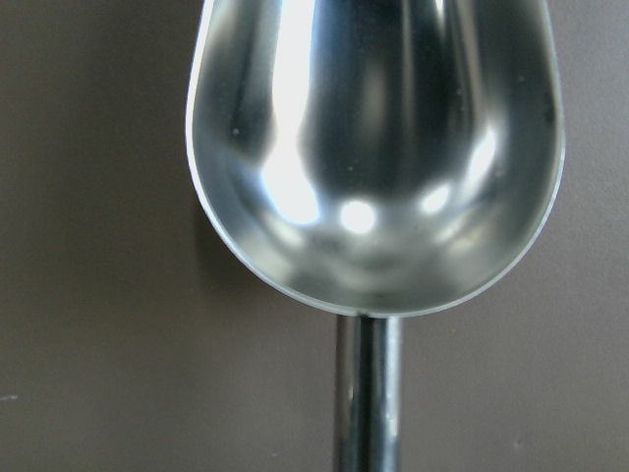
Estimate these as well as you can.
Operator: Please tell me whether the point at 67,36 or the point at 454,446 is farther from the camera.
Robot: The point at 454,446.
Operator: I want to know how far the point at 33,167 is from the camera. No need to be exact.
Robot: About 0.15 m.
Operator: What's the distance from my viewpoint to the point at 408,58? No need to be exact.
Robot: About 0.14 m.
